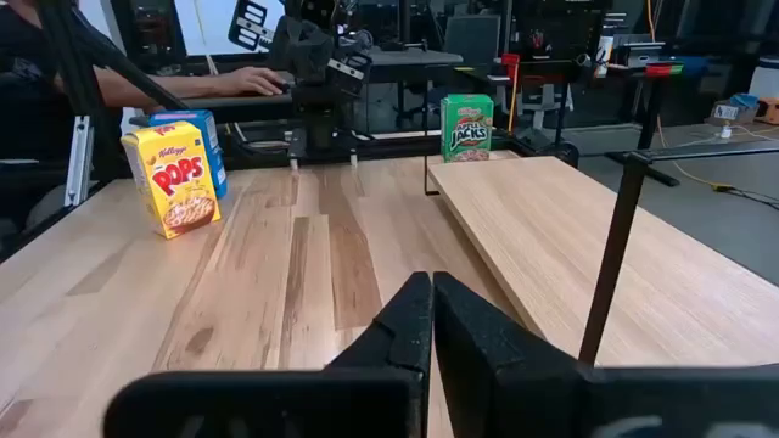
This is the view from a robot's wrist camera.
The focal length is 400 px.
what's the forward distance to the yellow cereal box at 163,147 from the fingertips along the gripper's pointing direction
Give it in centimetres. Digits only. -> 35.0
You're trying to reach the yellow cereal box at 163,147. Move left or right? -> left
